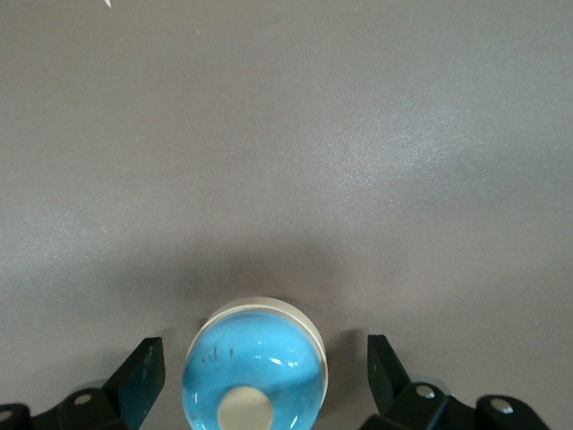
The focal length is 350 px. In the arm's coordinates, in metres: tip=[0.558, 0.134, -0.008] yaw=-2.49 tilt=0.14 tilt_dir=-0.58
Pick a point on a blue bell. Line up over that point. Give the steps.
Blue bell: at (255, 376)
Spot straight below the gripper: (265, 342)
Gap right in the image ≈ 0.000 m
Gap up in the image ≈ 0.000 m
Image right, in the arm's axes = (cos(yaw), sin(yaw)) = (cos(-2.49), sin(-2.49)) = (-0.795, -0.606)
Image up, in the arm's axes = (-sin(yaw), cos(yaw)) = (0.606, -0.795)
Move = gap right * image right + gap up * image up = 0.000 * (-0.795, -0.606) + 0.000 * (0.606, -0.795) = (0.000, 0.000) m
New position = tip + move = (0.558, 0.134) + (0.000, 0.000) = (0.558, 0.134) m
Length of the move = sqrt(0.000^2 + 0.000^2) = 0.000 m
Lined up to begin with (within 0.02 m)? 0.000 < 0.02, so yes
